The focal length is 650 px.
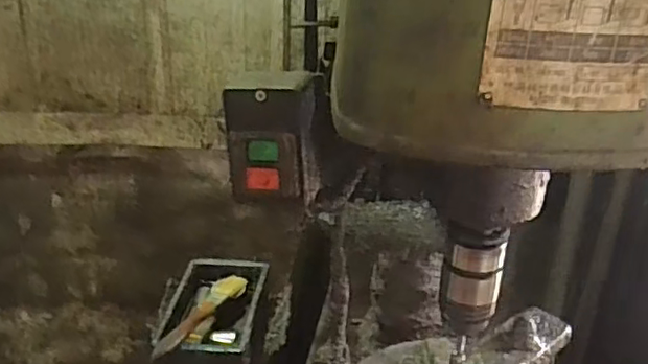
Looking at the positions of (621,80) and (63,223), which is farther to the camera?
(63,223)

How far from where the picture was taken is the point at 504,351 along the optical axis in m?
0.606

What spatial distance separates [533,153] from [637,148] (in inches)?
2.19

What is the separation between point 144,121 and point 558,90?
117.1 centimetres

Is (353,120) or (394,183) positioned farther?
(394,183)

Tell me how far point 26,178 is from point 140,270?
35.5cm

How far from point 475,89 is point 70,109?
3.838 ft

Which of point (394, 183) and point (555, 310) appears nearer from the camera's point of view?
point (394, 183)

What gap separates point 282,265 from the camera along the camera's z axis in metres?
1.545

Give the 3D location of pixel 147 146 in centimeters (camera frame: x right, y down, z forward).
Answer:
(-38.4, -7.6, 141.8)

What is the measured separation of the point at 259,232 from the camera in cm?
154.0

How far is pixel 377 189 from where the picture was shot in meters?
0.666

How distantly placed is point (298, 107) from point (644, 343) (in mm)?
1295

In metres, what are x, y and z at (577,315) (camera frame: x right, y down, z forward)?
(0.537, 0.282, 1.375)

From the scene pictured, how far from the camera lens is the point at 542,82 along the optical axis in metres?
0.316

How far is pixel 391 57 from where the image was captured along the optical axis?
326mm

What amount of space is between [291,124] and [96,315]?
55.04 inches

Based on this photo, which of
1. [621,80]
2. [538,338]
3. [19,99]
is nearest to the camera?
[621,80]

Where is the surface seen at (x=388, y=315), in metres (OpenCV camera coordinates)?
(0.074, 0.154, 0.750)

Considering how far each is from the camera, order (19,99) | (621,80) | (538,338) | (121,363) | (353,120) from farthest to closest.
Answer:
(121,363) → (19,99) → (538,338) → (353,120) → (621,80)

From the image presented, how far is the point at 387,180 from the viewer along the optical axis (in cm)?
65.7

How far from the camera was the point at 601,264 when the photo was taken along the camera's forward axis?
1.368 metres

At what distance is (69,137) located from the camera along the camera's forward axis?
4.443ft
